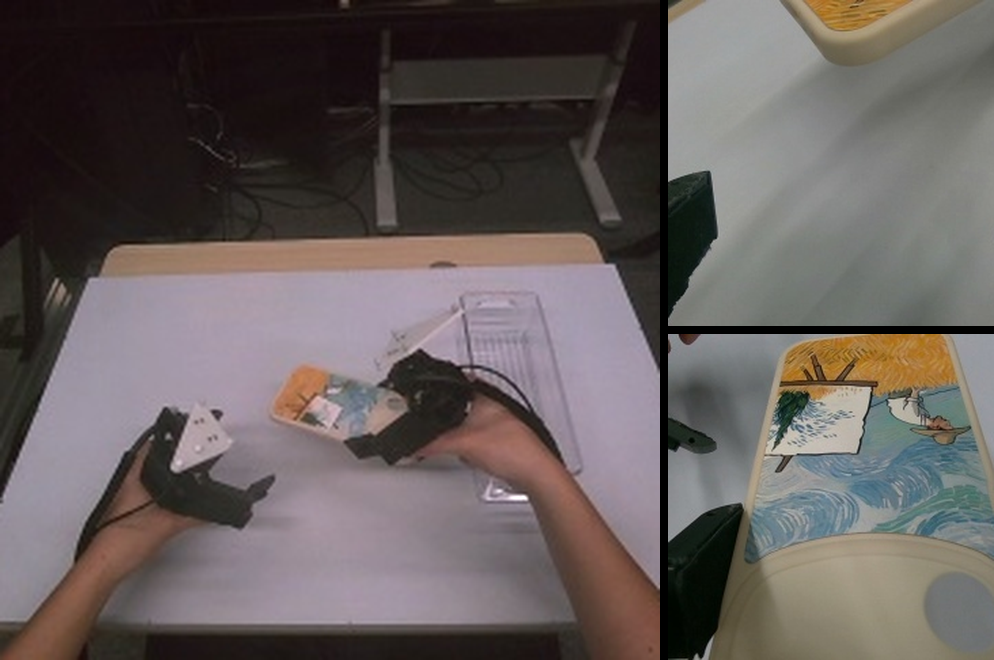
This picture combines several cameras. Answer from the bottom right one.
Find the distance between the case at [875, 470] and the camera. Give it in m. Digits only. 0.086
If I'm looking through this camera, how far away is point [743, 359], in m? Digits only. 0.296
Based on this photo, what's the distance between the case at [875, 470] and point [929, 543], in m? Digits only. 0.027
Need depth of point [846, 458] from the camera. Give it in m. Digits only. 0.090
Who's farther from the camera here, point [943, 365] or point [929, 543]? point [943, 365]
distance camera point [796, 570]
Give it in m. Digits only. 0.070
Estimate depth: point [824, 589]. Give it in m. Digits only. 0.068
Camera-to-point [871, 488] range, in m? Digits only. 0.083
